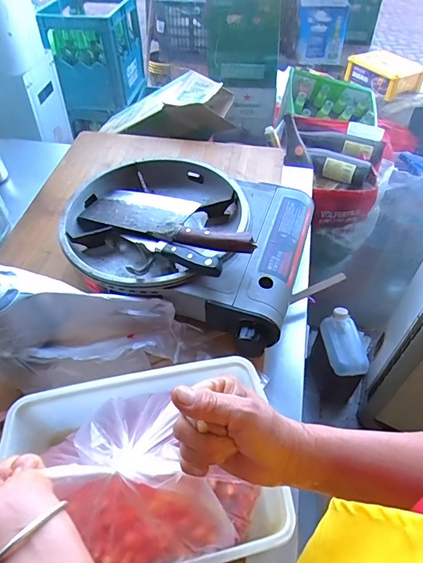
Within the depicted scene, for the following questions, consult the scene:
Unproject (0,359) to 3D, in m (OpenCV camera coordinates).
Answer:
(-0.282, 0.104, 0.560)

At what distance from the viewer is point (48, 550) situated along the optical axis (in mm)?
284

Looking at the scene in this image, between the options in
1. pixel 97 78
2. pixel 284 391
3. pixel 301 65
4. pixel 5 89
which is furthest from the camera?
pixel 301 65

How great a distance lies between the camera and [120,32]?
1.32 m

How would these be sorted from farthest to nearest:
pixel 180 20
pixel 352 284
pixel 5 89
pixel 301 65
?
pixel 301 65 → pixel 180 20 → pixel 352 284 → pixel 5 89

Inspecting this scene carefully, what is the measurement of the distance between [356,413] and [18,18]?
1.47 m

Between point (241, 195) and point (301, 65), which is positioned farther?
point (301, 65)

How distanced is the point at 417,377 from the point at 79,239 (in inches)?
38.17

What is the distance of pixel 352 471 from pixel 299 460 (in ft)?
0.14

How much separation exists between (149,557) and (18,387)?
1.034 feet

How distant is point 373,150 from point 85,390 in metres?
1.02

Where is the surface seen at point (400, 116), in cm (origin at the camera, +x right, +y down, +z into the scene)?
(77.0, -67.3, 162.0)

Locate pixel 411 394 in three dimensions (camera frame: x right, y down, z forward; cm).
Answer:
(57.7, 32.4, 117.7)

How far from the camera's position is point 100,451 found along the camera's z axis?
358mm

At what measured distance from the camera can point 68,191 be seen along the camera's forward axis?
84.6 cm

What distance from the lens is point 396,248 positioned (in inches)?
54.46

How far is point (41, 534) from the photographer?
0.29 m

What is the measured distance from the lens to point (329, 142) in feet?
3.60

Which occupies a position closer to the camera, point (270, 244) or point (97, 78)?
point (270, 244)

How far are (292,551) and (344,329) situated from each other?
2.868 ft

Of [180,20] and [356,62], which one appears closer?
[356,62]

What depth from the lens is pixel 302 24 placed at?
5.526 feet

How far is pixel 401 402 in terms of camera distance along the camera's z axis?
1212mm
